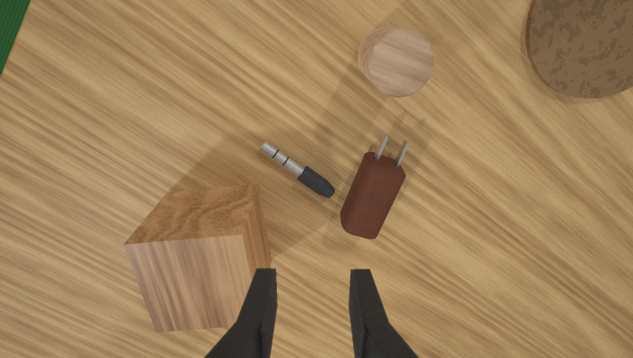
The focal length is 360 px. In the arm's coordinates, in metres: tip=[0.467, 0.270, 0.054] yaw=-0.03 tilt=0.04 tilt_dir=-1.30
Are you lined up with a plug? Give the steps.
Plug: pixel (300, 171)
Spot straight below the gripper: (312, 174)
Offset right in the image ≈ -0.008 m
Offset up in the image ≈ 0.002 m
Image right, in the arm's axes = (cos(yaw), sin(yaw)) = (cos(-0.03), sin(-0.03)) = (1.000, -0.030)
Image up, in the arm's axes = (-sin(yaw), cos(yaw)) = (0.030, 1.000)
Move = offset right · image right + offset up · image up = -0.008 · (1.000, -0.030) + 0.002 · (0.030, 1.000) = (-0.008, 0.002) m
Target = tip + move = (0.467, 0.270) + (-0.008, 0.002) = (0.459, 0.272) m
Distance to move = √((-0.008)² + 0.002²) = 0.008 m
Lined up (within 0.02 m)? 0.008 < 0.02, so yes
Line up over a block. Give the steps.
Block: pixel (199, 256)
Spot straight below the gripper: (312, 174)
Offset right in the image ≈ -0.057 m
Offset up in the image ≈ -0.024 m
Image right, in the arm's axes = (cos(yaw), sin(yaw)) = (cos(-0.03), sin(-0.03)) = (1.000, -0.030)
Image up, in the arm's axes = (-sin(yaw), cos(yaw)) = (0.030, 1.000)
Move = offset right · image right + offset up · image up = -0.057 · (1.000, -0.030) + (-0.024) · (0.030, 1.000) = (-0.058, -0.022) m
Target = tip + move = (0.467, 0.270) + (-0.058, -0.022) = (0.409, 0.248) m
Distance to move = √((-0.058)² + (-0.022)²) = 0.062 m
Lined up before the move (within 0.02 m)? 0.062 ≥ 0.02, so no
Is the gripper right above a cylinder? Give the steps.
Cylinder: pixel (395, 60)
Spot straight below the gripper: (312, 174)
Offset right in the image ≈ 0.035 m
Offset up in the image ≈ 0.070 m
Image right, in the arm's axes = (cos(yaw), sin(yaw)) = (cos(-0.03), sin(-0.03)) = (1.000, -0.030)
Image up, in the arm's axes = (-sin(yaw), cos(yaw)) = (0.030, 1.000)
Move = offset right · image right + offset up · image up = 0.035 · (1.000, -0.030) + 0.070 · (0.030, 1.000) = (0.037, 0.069) m
Target = tip + move = (0.467, 0.270) + (0.037, 0.069) = (0.504, 0.339) m
Distance to move = √(0.037² + 0.069²) = 0.078 m
Lined up (within 0.02 m)? 0.078 ≥ 0.02, so no
